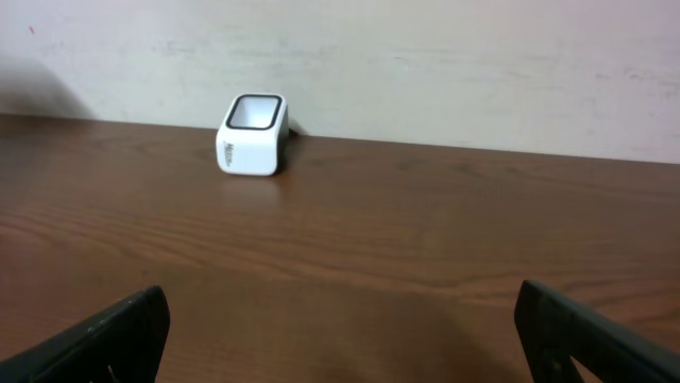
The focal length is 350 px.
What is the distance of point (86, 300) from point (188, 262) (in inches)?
3.50

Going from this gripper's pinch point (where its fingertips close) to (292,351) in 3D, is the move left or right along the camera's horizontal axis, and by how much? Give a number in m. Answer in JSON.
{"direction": "left", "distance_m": 0.034}

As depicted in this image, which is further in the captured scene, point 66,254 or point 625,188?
point 625,188

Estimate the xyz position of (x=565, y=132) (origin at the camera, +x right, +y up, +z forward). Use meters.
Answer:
(0.362, 0.091, 0.540)

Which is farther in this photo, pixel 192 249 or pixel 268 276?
pixel 192 249

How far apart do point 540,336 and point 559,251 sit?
33.0 centimetres

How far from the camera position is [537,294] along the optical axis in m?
0.09

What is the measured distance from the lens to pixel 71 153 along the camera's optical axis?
1.844 feet

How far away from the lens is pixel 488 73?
519 mm

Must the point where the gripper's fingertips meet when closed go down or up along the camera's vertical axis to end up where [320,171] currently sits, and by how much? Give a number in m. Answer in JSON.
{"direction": "up", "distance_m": 0.061}

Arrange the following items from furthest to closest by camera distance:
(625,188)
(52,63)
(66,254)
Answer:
(52,63)
(625,188)
(66,254)

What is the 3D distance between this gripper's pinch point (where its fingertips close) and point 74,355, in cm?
5.8

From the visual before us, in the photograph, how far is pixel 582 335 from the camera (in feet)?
0.23

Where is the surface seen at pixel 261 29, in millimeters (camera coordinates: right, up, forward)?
(-120, 256, 549)

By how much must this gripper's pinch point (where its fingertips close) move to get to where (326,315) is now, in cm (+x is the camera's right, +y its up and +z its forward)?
(-0.8, -7.2, 19.8)

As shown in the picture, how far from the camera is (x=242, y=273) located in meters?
0.33

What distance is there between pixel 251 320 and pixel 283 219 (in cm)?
14.2

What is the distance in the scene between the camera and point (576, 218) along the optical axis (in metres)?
0.41

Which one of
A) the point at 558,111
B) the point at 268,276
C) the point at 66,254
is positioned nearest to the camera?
the point at 268,276

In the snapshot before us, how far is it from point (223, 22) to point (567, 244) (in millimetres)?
573

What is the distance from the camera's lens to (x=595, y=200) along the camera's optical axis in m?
0.44

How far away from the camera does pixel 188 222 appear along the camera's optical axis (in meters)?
0.40

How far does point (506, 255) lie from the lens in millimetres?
353

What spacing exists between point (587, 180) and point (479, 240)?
0.24 m

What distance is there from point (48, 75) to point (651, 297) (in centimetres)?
97.1

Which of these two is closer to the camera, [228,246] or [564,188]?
[228,246]

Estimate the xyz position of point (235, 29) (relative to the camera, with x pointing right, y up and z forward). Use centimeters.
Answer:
(-16.5, 26.0, 55.6)
